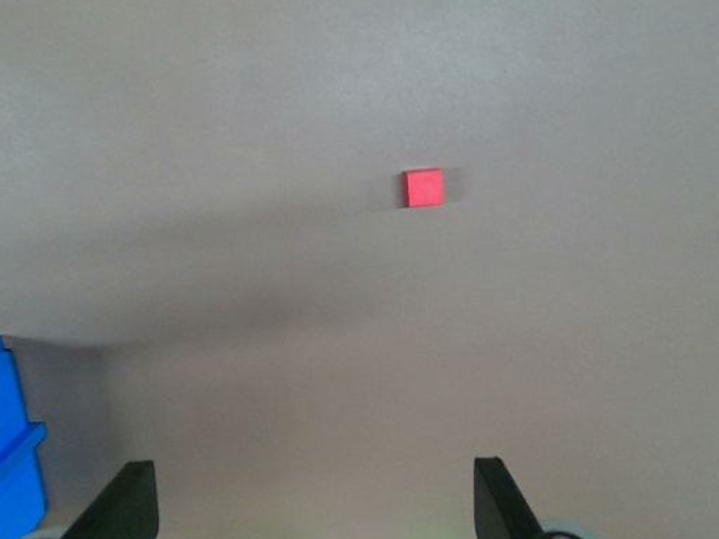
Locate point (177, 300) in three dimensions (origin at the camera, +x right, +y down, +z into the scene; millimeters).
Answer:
(-208, 35, 611)

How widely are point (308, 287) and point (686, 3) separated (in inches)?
19.10

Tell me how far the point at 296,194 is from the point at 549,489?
1.605 feet

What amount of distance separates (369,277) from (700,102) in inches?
15.52

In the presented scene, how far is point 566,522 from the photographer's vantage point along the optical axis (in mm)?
699

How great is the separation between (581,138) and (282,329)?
15.33 inches

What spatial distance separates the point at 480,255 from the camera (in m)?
0.605

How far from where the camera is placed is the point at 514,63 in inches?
21.73

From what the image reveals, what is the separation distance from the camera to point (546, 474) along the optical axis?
681 millimetres

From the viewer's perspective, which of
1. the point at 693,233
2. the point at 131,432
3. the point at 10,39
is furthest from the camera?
the point at 131,432

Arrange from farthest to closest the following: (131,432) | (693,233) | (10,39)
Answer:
(131,432) → (693,233) → (10,39)

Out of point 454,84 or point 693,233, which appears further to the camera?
point 693,233

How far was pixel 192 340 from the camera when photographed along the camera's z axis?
0.624 metres

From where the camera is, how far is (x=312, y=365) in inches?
25.03

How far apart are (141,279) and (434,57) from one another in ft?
1.305

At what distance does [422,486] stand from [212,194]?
0.442 metres

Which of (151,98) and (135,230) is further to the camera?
(135,230)

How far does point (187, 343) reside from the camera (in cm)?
62.5

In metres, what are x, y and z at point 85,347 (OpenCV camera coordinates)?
(-0.321, 0.092, 0.623)

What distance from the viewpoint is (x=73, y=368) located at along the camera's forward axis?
63.0cm

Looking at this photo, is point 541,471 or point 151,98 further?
point 541,471

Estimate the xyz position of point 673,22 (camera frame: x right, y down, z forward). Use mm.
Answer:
(317, -249, 545)

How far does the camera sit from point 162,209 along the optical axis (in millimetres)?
584
